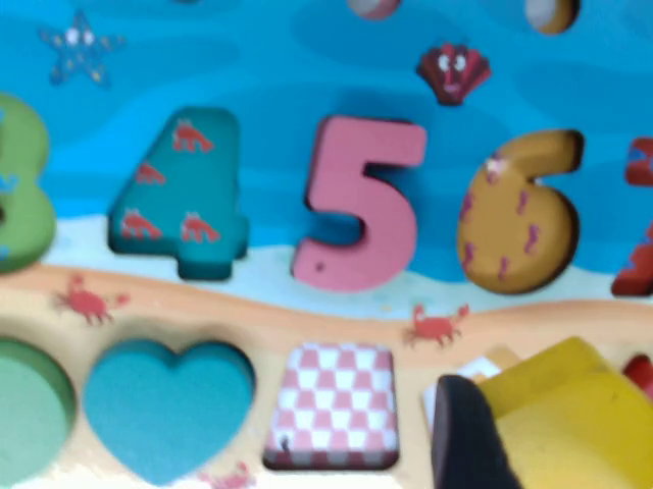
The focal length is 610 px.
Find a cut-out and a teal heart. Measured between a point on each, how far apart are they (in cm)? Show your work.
Cut-out: at (334, 423), depth ≈ 15.8 cm
Teal heart: at (164, 410), depth ≈ 14.0 cm
Gap in the image plane ≈ 4.0 cm
Depth gap = 15.8 - 14.0 = 1.8 cm
Straight-line distance = sqrt(gap in the image plane^2 + depth gap^2) = sqrt(4.0^2 + 1.8^2) = 4.4 cm
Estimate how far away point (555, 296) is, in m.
0.152
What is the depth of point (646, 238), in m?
0.154
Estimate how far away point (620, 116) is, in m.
0.143
